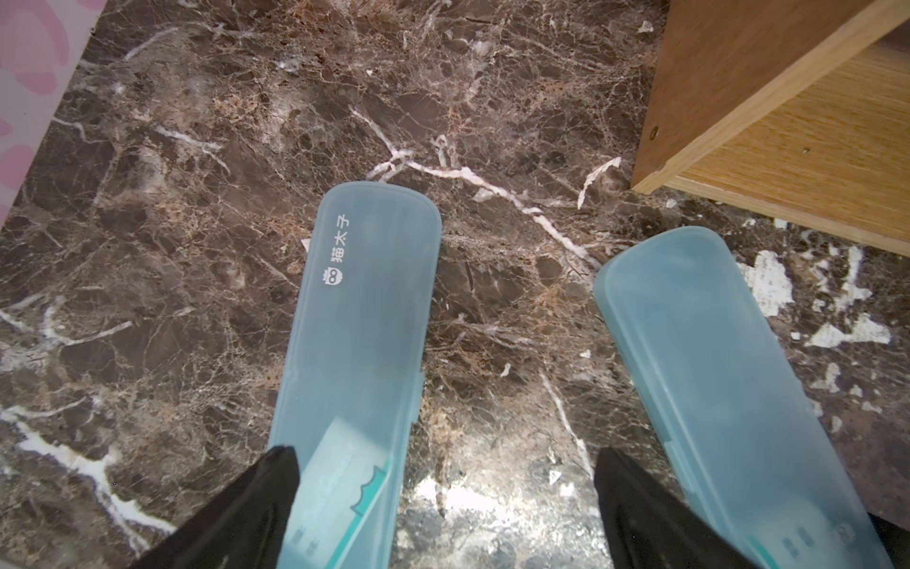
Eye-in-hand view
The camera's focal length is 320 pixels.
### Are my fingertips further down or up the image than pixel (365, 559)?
Up.

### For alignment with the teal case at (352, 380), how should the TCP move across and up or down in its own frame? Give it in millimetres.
Left 51 millimetres, down 36 millimetres.

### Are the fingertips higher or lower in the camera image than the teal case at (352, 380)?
Lower.

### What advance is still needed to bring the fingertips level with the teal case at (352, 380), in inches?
2.8 inches.

